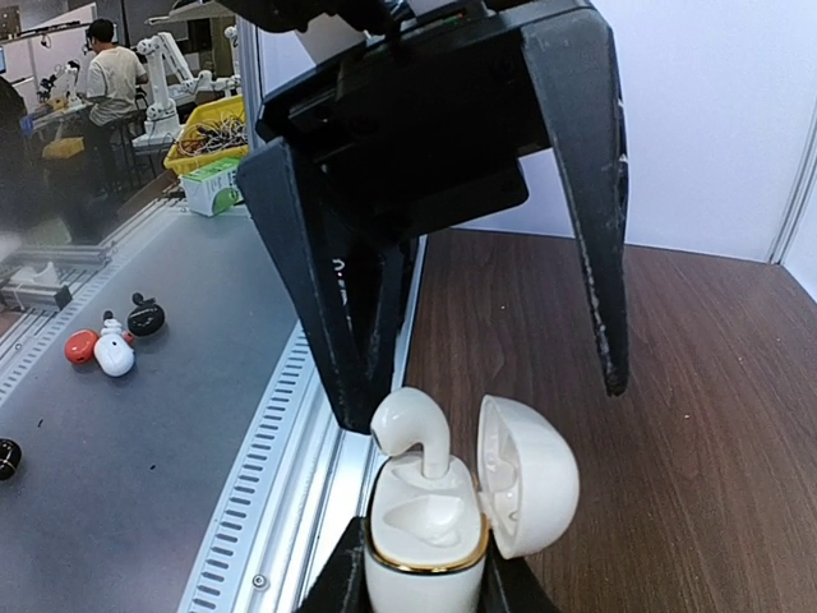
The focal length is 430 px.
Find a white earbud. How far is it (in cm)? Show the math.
Position in the image: (406, 420)
Edge pixels: (378, 407), (448, 449)
Apparent size = sqrt((448 - 378)^2 + (449 - 407)^2) = 82 px
True size ≈ 1.9 cm
Depth = focal length * true size / apparent size = 430 * 1.9 / 82 = 10.0 cm
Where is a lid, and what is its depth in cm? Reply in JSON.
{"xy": [526, 462], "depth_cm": 6.5}
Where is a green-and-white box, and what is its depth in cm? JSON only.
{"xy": [211, 188], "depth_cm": 68.4}
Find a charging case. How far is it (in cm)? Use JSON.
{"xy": [429, 526], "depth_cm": 7.3}
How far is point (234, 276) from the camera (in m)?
0.551
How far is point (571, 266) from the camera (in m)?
0.593
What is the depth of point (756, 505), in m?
0.277
